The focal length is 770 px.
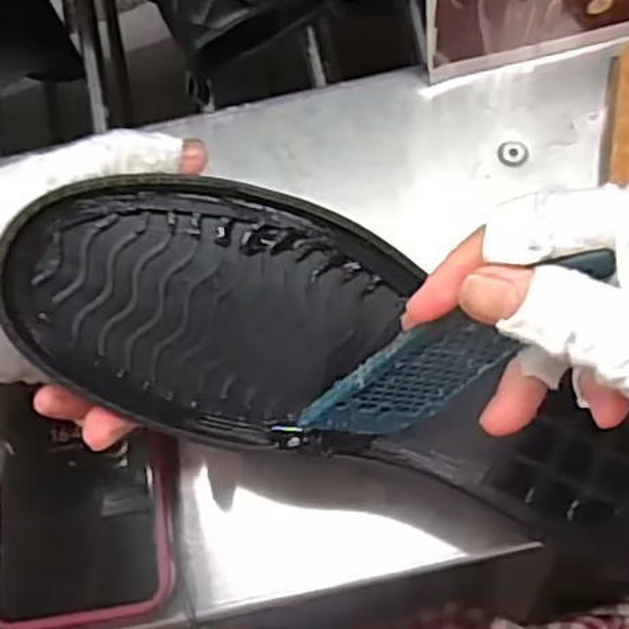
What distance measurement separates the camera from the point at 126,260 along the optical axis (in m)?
0.26

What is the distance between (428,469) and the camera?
0.29m

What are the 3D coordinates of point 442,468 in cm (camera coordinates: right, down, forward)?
(4.8, 5.8, 29.0)

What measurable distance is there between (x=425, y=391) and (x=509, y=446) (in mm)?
51

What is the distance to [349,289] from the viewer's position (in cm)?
27.7

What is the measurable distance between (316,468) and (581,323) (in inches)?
6.81

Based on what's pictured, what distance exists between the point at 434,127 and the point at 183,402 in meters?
0.20

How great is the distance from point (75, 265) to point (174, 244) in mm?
32

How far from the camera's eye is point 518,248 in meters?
0.20

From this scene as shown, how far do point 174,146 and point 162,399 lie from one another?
0.09m

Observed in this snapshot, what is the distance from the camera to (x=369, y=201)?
379 millimetres

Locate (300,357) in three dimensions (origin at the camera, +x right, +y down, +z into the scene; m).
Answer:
(-0.005, 0.015, 0.277)

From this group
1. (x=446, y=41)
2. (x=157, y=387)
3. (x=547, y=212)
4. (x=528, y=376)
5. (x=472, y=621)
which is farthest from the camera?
(x=472, y=621)

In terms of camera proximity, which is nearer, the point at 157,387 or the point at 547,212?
the point at 547,212

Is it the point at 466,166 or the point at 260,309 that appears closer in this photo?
the point at 260,309

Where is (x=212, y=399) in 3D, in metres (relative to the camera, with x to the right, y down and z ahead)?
(-0.036, 0.030, 0.272)

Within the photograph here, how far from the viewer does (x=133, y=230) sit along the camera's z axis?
25.5 centimetres

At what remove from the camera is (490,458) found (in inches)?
11.40

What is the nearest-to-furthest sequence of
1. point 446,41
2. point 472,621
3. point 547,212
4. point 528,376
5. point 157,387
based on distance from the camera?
point 547,212
point 528,376
point 157,387
point 446,41
point 472,621

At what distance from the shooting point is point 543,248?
0.20 metres

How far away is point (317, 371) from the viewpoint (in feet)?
0.91

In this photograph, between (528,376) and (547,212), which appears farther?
(528,376)

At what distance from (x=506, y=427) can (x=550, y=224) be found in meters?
0.07
